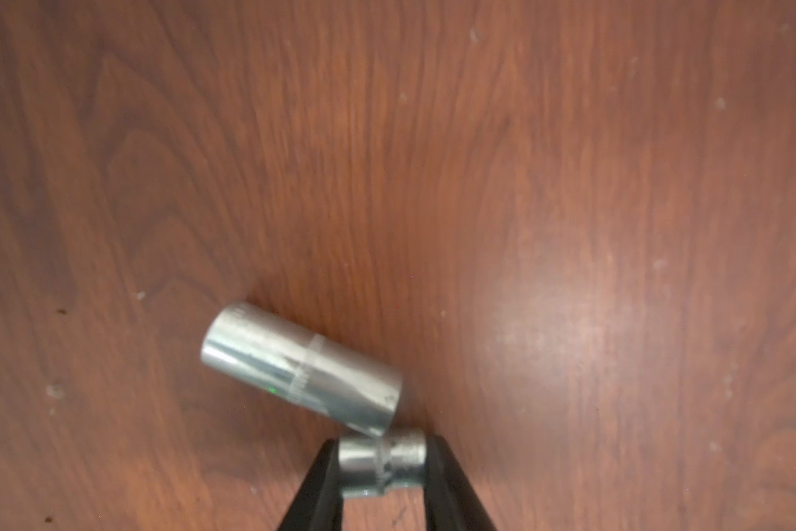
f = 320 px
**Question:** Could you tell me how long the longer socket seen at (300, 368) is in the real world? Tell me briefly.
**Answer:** 49 mm, roughly.

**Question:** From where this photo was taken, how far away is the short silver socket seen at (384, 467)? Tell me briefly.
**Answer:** 84 mm or so.

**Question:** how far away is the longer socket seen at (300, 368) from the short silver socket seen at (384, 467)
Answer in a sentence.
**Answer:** I get 34 mm.

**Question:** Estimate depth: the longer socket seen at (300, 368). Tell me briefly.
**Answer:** About 77 mm.

